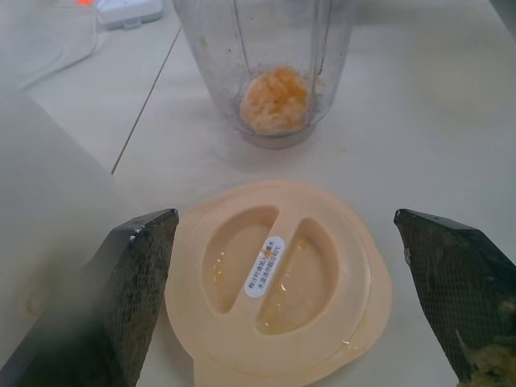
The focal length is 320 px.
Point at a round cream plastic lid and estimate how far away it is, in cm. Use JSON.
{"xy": [278, 293], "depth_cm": 17.9}
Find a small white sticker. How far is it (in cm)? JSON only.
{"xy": [268, 261], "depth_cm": 17.8}
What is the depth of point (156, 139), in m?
0.291
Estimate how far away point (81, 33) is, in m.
0.441
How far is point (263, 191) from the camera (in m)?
0.217
